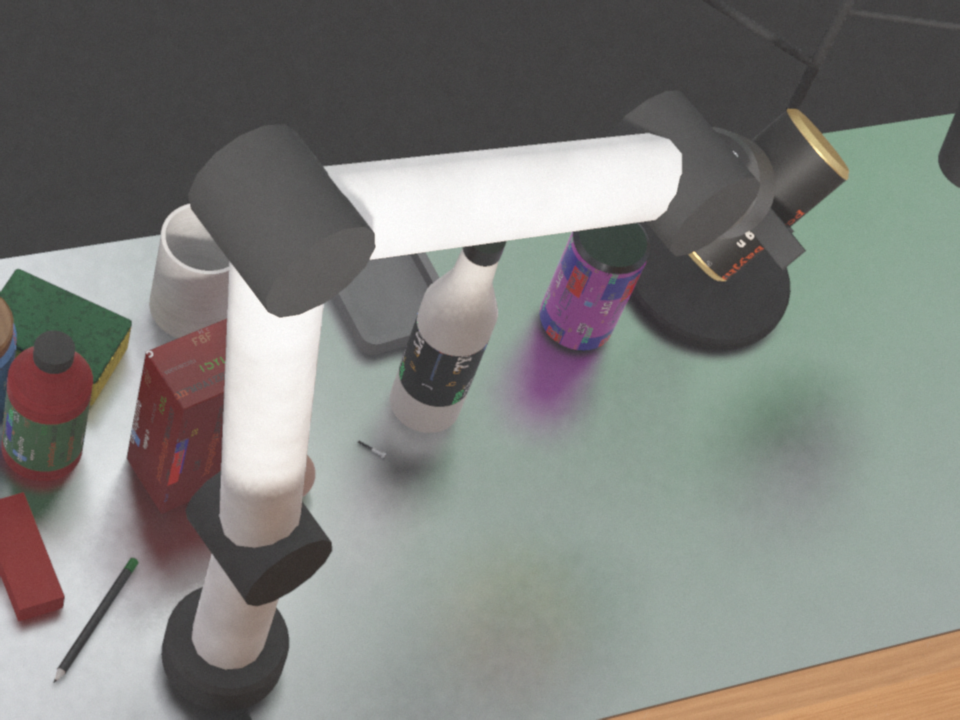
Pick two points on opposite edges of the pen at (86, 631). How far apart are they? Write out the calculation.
Actual span ≈ 11.7 cm
Edges: (53, 682), (135, 559)
Span in the image = √((135 - 53)² + (682 - 559)²) = 148 px
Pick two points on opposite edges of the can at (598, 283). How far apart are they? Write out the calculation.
Actual span ≈ 6.4 cm
Edges: (558, 264), (628, 297)
Span in the image = √((628 - 558)² + (297 - 264)²) = 77 px
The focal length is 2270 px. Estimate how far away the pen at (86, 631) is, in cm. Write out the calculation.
Distance from the camera = focal length · actual span / span in the image = 2270 · 11.7 / 148 = 179.5 cm
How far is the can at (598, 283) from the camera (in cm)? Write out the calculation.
Distance from the camera = focal length · actual span / span in the image = 2270 · 6.4 / 77 = 188.7 cm
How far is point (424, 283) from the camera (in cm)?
194.5
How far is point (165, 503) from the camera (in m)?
1.76
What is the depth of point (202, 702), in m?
1.68
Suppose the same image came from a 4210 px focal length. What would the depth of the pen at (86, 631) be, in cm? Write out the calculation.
Distance from the camera = focal length · actual span / span in the image = 4210 · 11.7 / 148 = 332.8 cm
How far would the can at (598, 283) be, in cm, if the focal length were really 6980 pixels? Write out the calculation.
Distance from the camera = focal length · actual span / span in the image = 6980 · 6.4 / 77 = 580.2 cm
